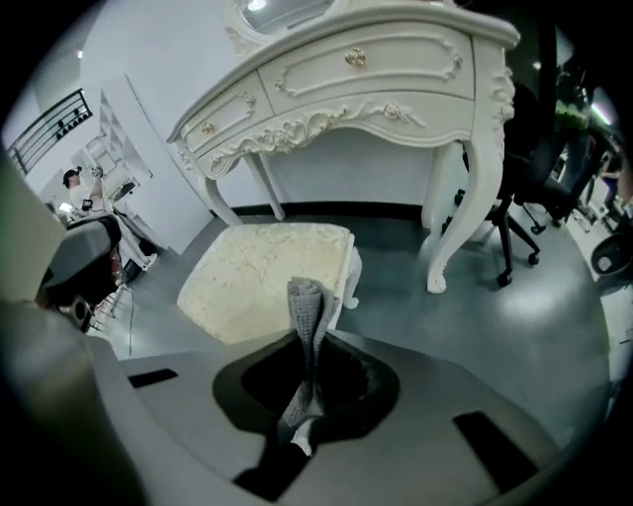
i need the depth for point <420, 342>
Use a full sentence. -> From where the picture was taken, point <420, 342> is about 17.2 in away.
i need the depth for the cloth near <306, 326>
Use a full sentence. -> From where the picture was taken, the cloth near <306, 326> is about 3.8 in away.
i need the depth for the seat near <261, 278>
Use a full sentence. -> From where the picture was taken, the seat near <261, 278> is about 8.9 in away.
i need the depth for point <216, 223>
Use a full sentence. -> From where the picture was taken, point <216, 223> is about 54.1 in away.
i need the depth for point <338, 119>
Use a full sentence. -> From where the picture was taken, point <338, 119> is about 9.0 in away.
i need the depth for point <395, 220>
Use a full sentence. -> From where the picture was taken, point <395, 220> is about 31.4 in away.
